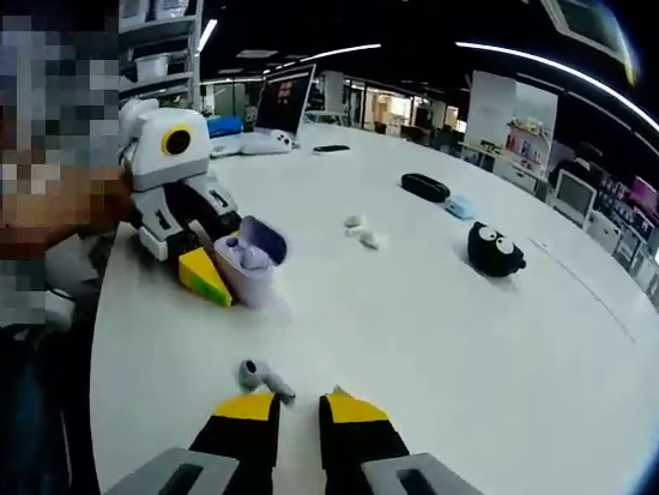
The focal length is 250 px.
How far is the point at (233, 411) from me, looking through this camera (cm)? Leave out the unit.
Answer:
7.5
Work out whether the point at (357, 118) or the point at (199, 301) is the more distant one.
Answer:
point at (357, 118)
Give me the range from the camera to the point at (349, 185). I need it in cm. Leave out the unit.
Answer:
41.4
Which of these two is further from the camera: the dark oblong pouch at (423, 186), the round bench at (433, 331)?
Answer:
dark oblong pouch
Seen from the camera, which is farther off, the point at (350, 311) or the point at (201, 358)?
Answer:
point at (350, 311)
